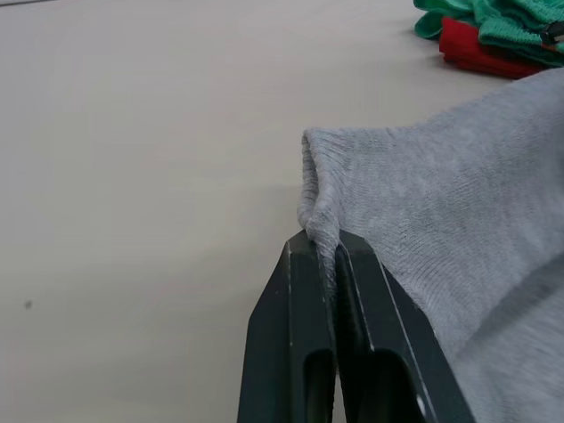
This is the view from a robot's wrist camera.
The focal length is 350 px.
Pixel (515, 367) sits 0.105 meters from the camera.
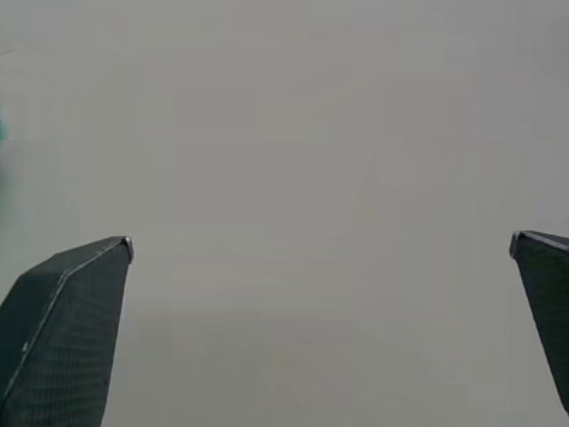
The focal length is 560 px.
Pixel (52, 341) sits 0.065 meters from the camera.
